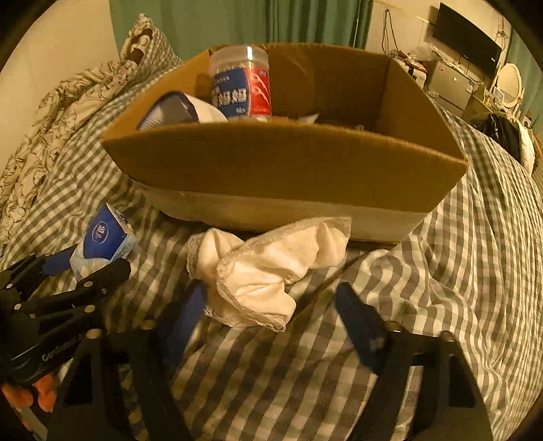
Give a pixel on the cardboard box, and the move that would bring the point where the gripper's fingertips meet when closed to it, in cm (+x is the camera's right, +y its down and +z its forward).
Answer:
[285, 169], offset (0.5, -6.2, -3.9)

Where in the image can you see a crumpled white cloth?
(268, 268)

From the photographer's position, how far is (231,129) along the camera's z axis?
0.08 metres

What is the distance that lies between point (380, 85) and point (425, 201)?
0.17 m

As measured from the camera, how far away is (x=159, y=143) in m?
0.09

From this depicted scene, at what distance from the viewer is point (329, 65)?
0.17 metres

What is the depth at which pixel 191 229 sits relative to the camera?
17.5cm

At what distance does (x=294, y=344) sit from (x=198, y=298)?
67 mm

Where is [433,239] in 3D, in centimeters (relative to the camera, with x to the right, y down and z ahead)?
(15.8, 1.2, 15.7)

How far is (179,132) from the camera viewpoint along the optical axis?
0.256 feet

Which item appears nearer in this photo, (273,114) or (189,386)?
(189,386)

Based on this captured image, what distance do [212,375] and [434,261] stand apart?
20.8cm

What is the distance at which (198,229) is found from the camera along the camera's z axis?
0.559 ft

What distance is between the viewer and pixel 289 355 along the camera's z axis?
115 mm

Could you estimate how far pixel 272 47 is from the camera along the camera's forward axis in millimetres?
164

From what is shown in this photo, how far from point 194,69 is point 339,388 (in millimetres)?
294

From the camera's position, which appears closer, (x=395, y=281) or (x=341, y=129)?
(x=341, y=129)

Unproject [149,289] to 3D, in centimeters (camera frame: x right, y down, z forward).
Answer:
(-10.4, 5.4, 15.2)

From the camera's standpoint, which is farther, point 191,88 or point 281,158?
point 191,88
